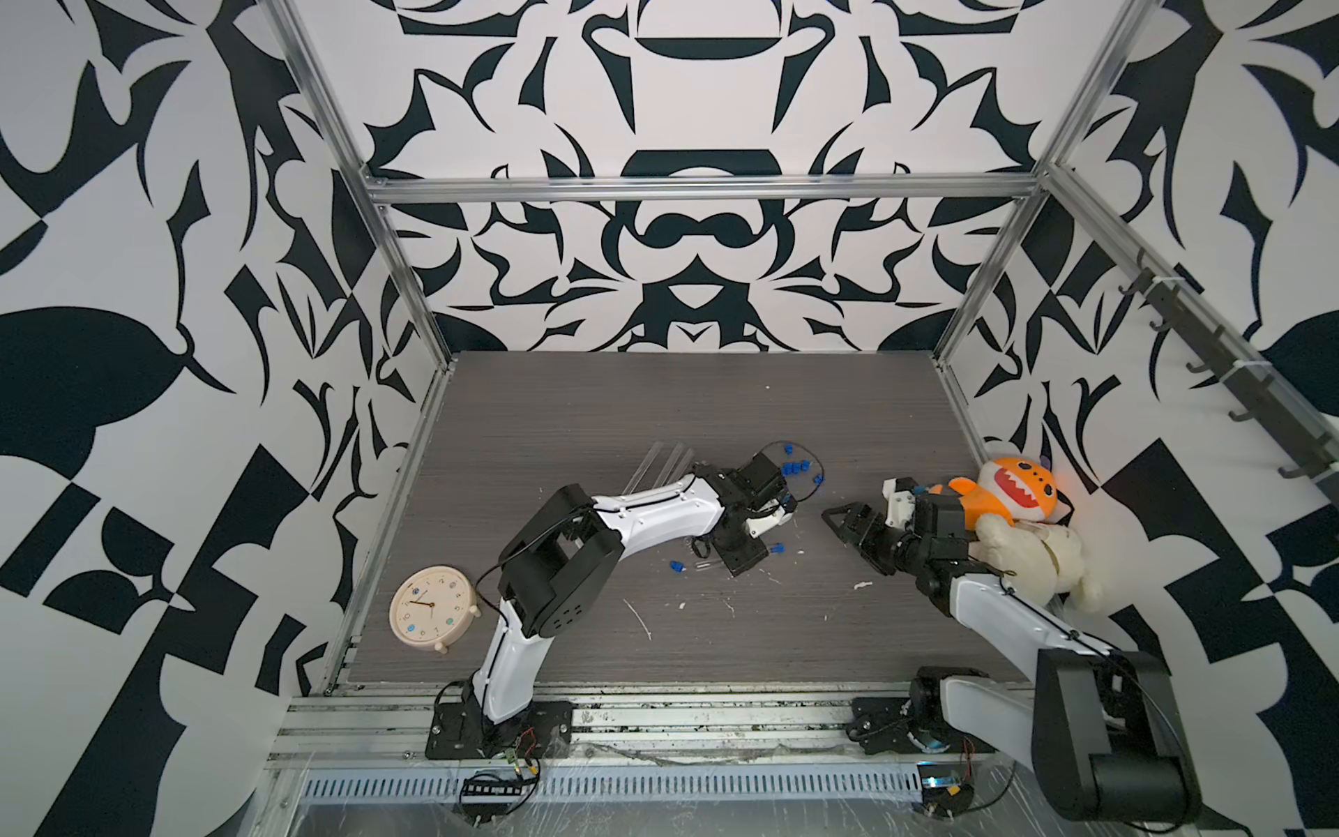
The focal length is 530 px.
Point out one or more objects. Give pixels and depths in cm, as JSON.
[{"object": "beige round alarm clock", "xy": [434, 607], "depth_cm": 83.9}]
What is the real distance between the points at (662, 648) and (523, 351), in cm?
76.4
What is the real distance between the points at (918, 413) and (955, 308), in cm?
26.1
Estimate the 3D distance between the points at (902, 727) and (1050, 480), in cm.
50.6
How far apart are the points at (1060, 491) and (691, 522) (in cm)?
73.0
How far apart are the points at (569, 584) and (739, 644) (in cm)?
44.2
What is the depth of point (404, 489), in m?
1.063
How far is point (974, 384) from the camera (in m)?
1.177
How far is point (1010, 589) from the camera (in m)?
0.576
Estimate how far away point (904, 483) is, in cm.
85.8
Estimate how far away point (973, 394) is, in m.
1.179
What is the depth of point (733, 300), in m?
1.181
